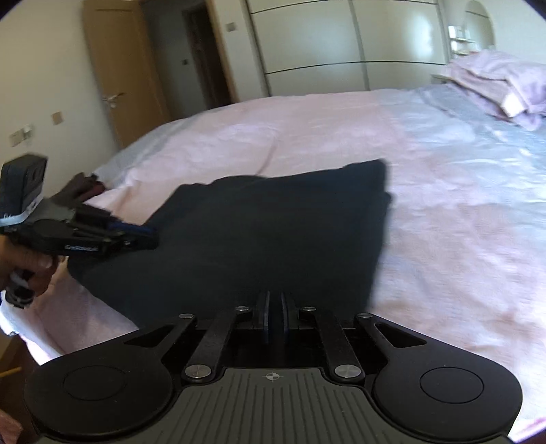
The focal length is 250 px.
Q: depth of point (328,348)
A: 6.6 cm.
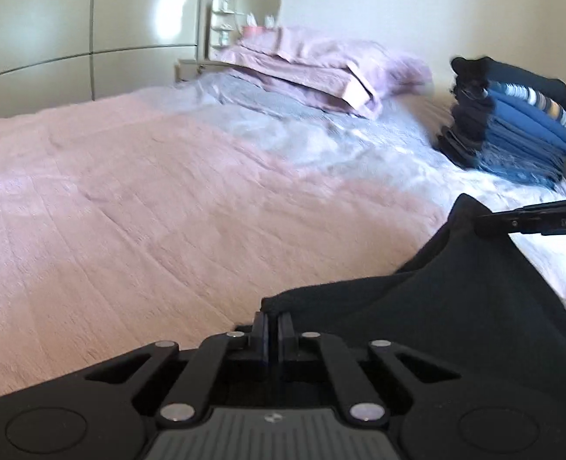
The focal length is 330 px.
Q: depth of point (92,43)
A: 143.7 cm.
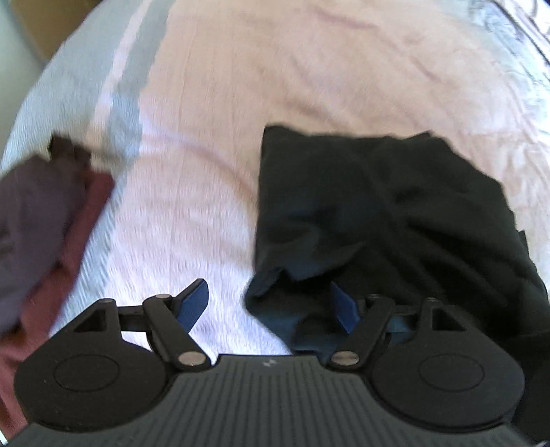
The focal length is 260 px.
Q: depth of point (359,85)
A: 34.8 cm.
